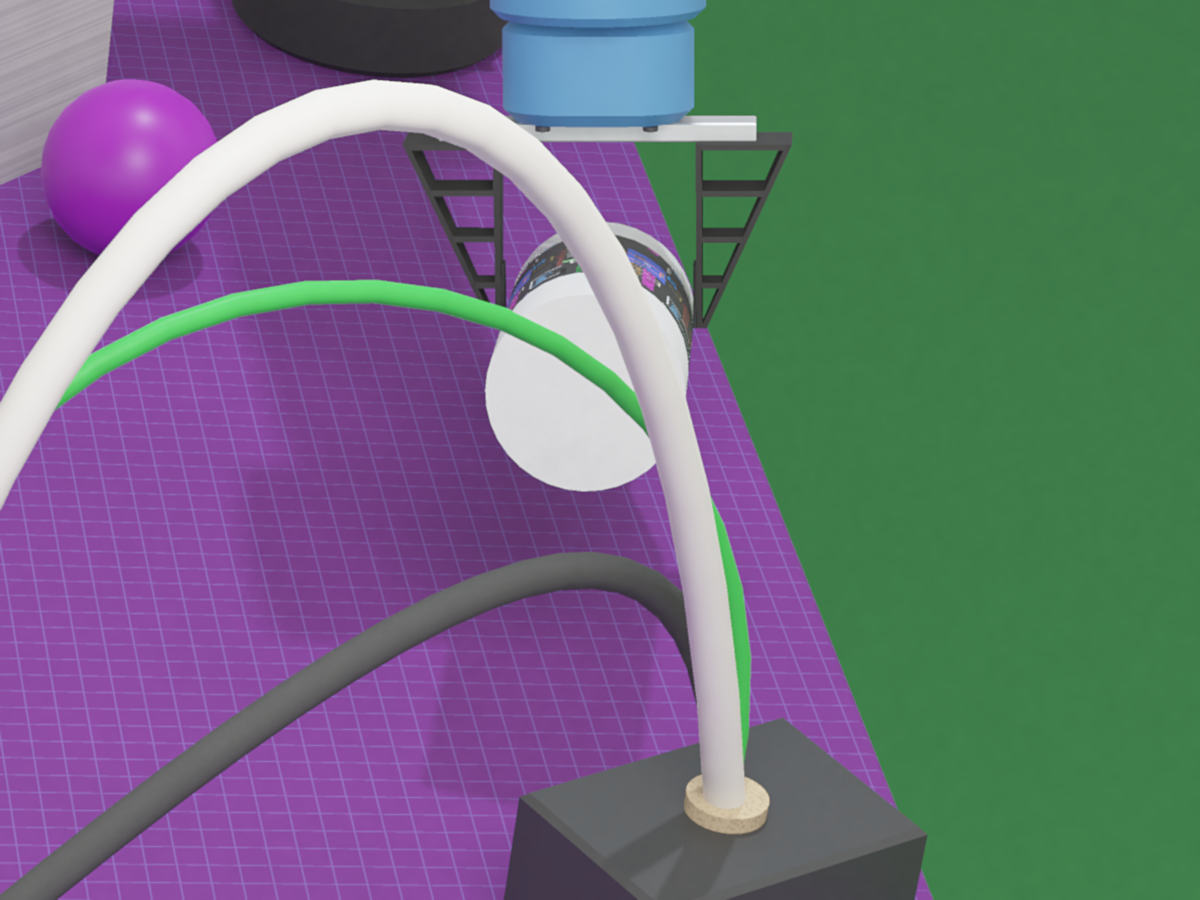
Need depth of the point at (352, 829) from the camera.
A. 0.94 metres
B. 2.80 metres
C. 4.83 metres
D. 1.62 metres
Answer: D
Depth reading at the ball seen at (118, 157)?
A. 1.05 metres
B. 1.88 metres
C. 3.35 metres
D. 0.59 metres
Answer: B
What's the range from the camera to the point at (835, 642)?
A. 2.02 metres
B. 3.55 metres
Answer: B
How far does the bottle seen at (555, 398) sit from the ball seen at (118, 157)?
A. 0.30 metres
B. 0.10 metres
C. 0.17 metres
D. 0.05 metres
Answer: A
